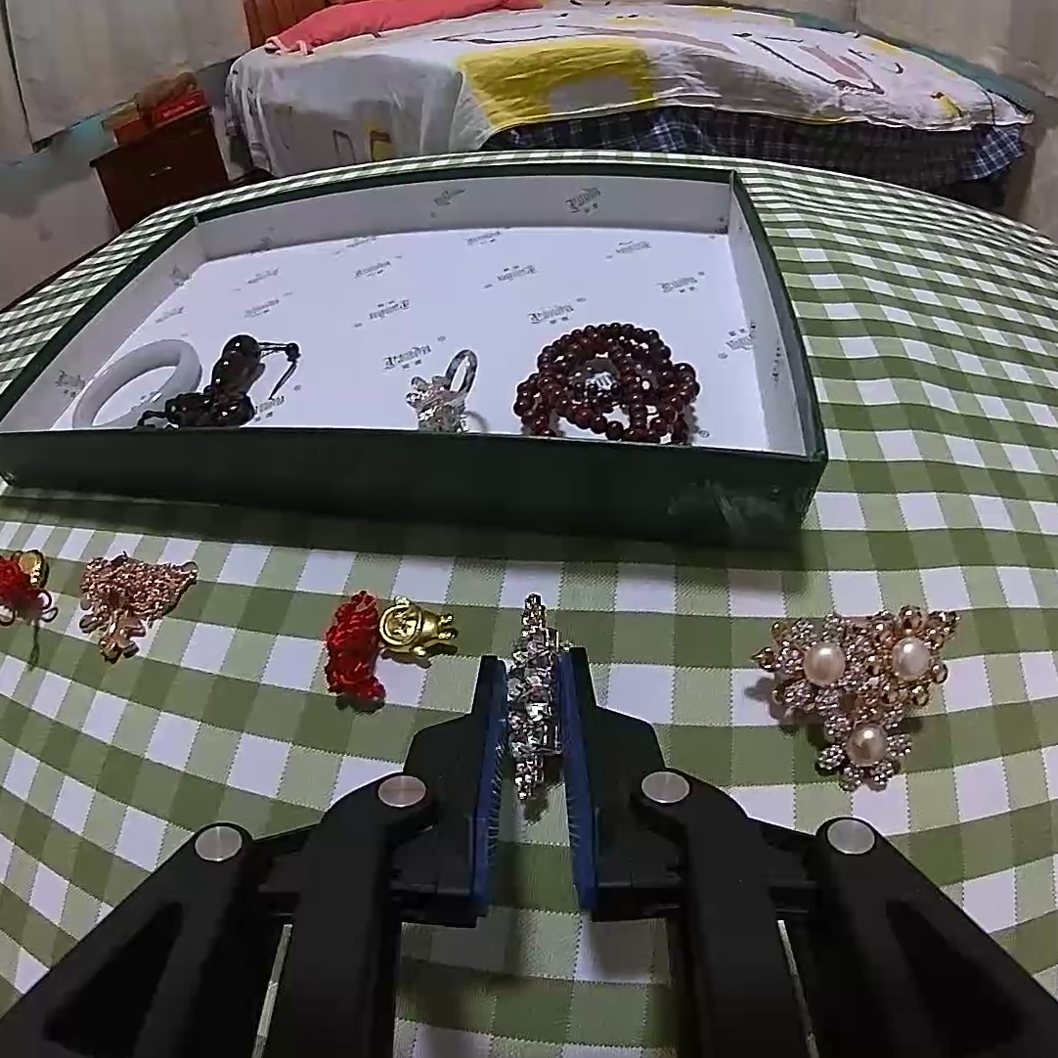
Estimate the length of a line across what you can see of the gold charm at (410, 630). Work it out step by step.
Actual span ≈ 1.9 cm
Edges: (379, 618), (450, 645)
Span in pixels = √((450 - 379)² + (645 - 618)²) = 76 px
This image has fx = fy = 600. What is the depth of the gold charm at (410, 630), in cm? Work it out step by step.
Depth = focal length × actual span / span in pixels = 600 × 1.9 / 76 = 15.0 cm
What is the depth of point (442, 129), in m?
0.481
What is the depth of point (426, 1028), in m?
0.086
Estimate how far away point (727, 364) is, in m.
0.200
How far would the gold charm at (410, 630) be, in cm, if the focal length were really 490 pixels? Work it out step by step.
Depth = focal length × actual span / span in pixels = 490 × 1.9 / 76 = 12.2 cm
